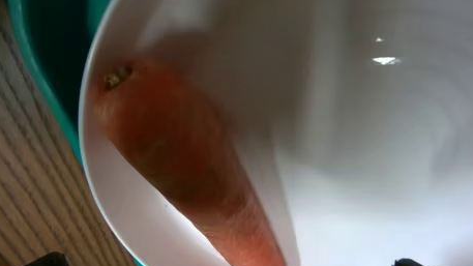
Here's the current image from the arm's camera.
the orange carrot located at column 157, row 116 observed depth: 0.08 metres
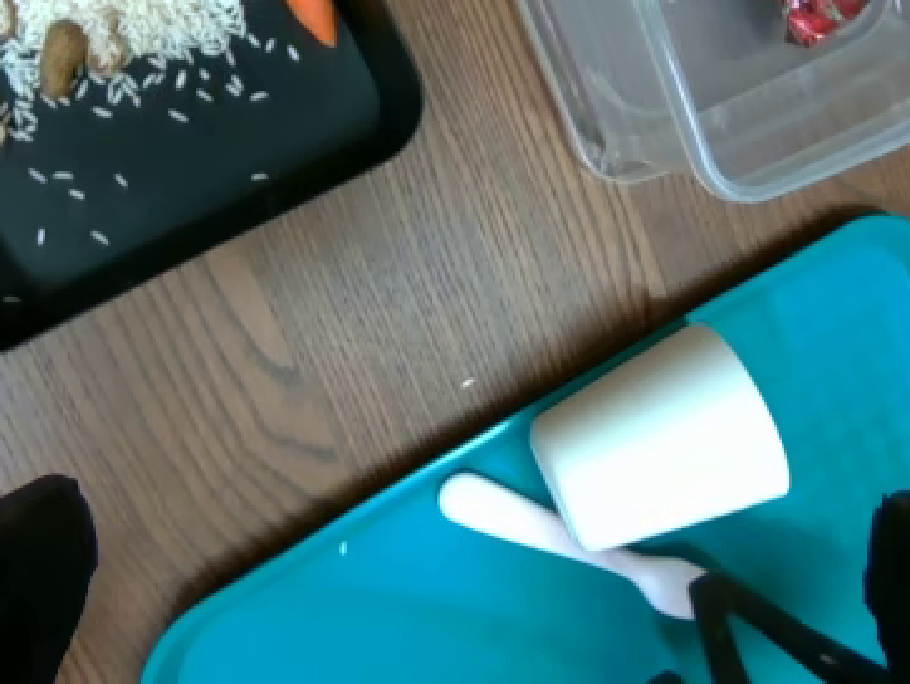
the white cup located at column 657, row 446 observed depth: 0.32 metres
